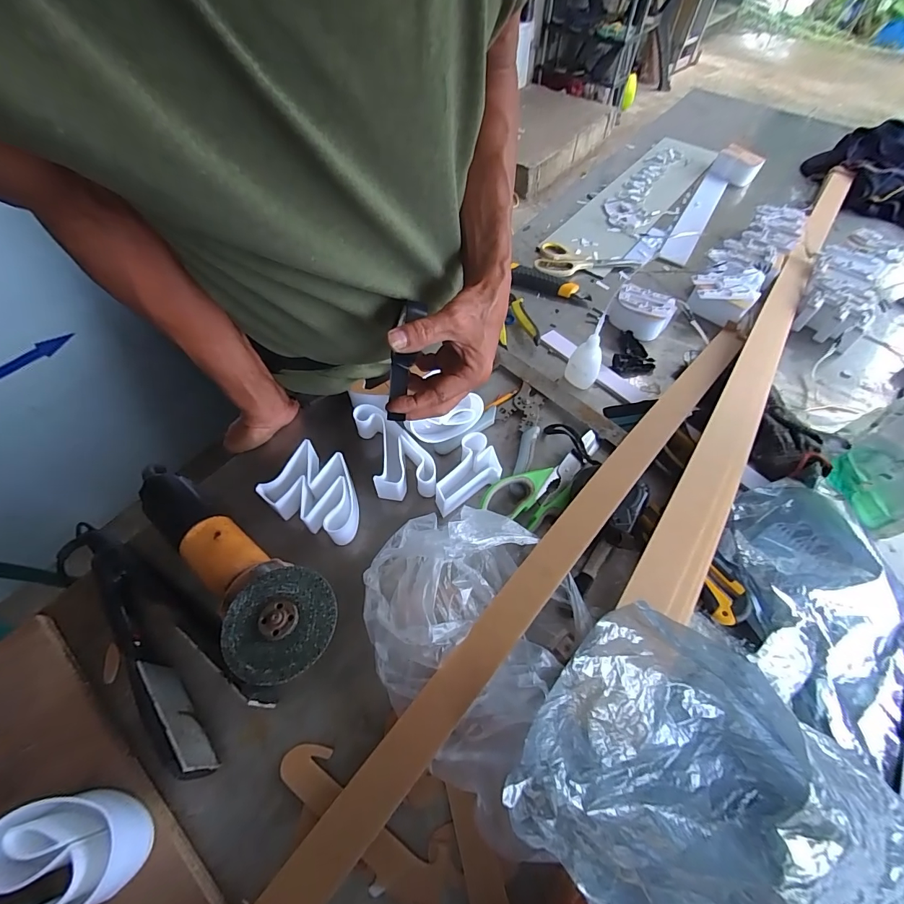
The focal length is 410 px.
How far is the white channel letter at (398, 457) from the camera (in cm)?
49.9
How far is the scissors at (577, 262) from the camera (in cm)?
72.3
